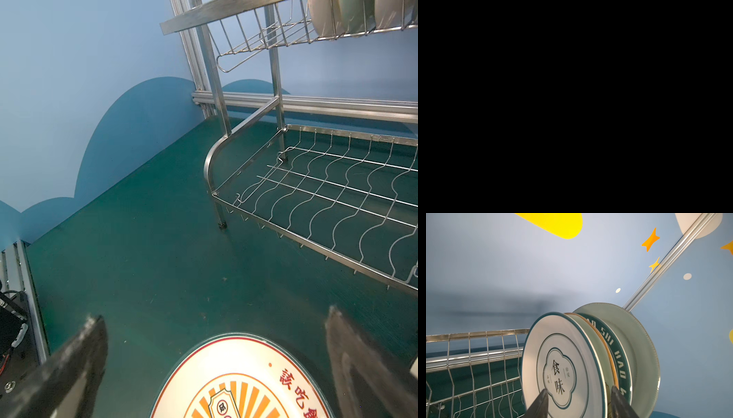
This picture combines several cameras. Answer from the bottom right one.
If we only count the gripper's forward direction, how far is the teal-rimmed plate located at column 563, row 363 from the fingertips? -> 59 millimeters
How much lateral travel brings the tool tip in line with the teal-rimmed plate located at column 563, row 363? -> left by 23 millimeters
